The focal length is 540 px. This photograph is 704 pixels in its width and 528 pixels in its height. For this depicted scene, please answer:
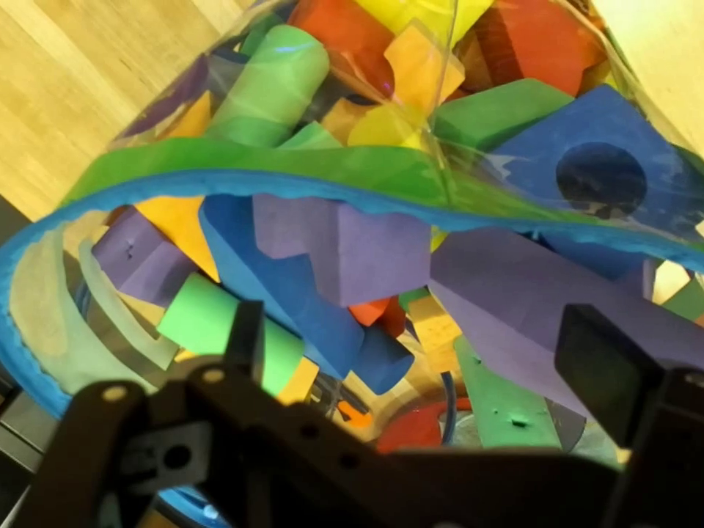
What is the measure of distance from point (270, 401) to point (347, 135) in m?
0.160

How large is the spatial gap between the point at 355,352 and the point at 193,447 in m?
0.236

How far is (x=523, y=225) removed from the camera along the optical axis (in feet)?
0.528

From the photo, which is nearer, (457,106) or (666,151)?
(666,151)

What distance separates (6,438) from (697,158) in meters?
2.599

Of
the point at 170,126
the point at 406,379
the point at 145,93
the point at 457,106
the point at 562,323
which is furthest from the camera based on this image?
the point at 406,379

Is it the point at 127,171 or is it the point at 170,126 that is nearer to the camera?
the point at 127,171

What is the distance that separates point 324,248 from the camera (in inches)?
7.29

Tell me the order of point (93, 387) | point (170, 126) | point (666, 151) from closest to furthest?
point (93, 387)
point (170, 126)
point (666, 151)

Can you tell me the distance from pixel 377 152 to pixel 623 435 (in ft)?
0.363

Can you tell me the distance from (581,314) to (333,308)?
0.181 m

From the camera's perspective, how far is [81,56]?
1.446 ft

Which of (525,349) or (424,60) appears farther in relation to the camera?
(424,60)

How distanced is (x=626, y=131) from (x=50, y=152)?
484 mm

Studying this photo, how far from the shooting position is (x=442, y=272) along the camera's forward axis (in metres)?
0.235

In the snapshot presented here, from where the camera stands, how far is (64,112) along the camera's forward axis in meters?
0.473

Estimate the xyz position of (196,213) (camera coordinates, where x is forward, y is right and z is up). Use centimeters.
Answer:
(27.3, -8.1, 2.6)

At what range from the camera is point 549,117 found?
10.04 inches

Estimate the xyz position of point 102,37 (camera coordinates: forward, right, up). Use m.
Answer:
(0.429, -0.205, 0.186)

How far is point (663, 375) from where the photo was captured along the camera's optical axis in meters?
0.127

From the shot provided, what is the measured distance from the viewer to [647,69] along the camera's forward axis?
39.5 centimetres

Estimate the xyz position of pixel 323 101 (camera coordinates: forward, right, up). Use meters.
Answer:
(0.259, -0.014, 0.078)

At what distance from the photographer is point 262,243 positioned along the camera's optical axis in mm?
231
